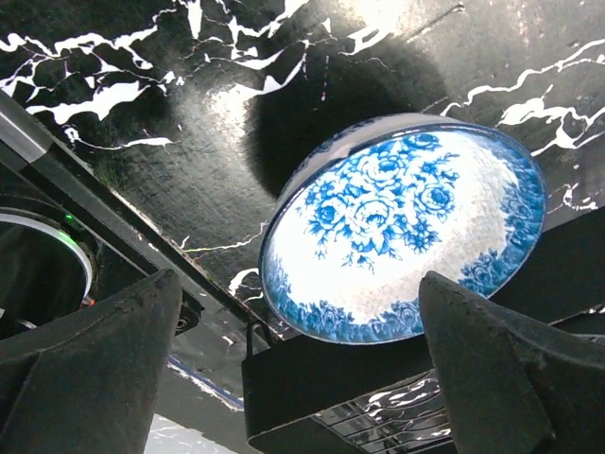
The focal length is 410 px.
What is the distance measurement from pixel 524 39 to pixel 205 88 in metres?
0.137

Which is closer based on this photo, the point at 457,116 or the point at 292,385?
the point at 457,116

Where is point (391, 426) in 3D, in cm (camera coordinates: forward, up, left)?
(41.5, -20.4, -9.2)

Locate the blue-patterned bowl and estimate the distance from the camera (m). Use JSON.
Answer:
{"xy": [404, 228], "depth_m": 0.214}

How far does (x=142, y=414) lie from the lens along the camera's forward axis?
118 mm

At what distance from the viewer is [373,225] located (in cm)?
21.4

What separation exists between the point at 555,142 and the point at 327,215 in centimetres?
12.6

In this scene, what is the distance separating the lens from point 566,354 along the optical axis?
0.239 feet

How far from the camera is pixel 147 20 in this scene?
0.486ft

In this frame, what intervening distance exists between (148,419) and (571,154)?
0.235 meters

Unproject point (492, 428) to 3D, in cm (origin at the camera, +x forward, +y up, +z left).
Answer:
(9.4, -4.7, -4.4)

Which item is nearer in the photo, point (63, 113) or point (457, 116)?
point (63, 113)

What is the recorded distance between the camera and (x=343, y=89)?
0.577 ft

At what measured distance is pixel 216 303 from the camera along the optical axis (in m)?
0.256

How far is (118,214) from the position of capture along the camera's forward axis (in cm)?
19.9

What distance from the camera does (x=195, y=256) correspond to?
225mm

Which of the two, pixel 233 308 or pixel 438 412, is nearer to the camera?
pixel 233 308

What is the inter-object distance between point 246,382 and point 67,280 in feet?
0.427
